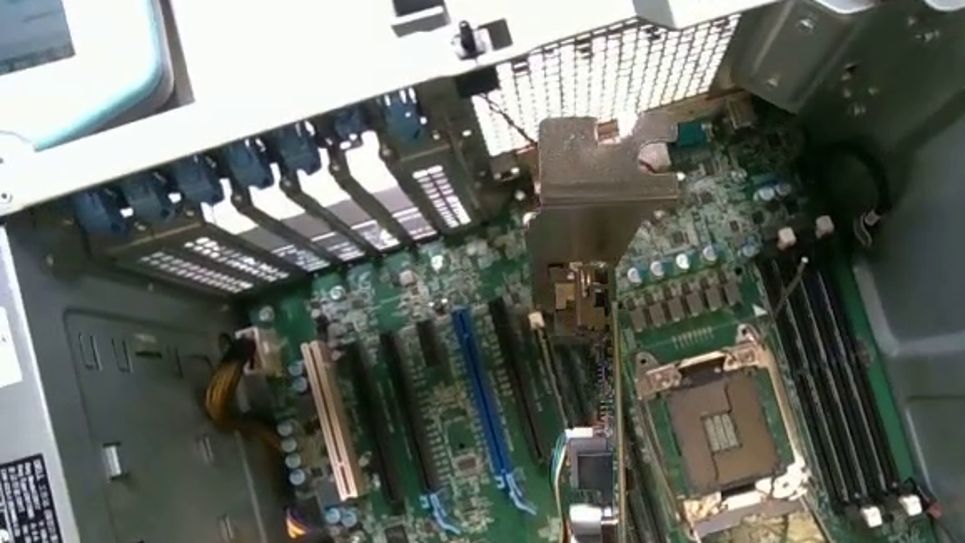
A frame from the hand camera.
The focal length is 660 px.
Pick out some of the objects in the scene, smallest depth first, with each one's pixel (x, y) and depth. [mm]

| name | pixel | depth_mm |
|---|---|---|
| yellow black cable bundle | [219, 398] | 296 |
| black memory slot | [807, 388] | 342 |
| black memory slot | [815, 365] | 344 |
| black memory slot | [812, 291] | 346 |
| black memory slot | [833, 298] | 346 |
| black memory slot | [536, 443] | 347 |
| black memory slot | [403, 385] | 350 |
| blue expansion slot | [463, 326] | 352 |
| black memory slot | [371, 411] | 359 |

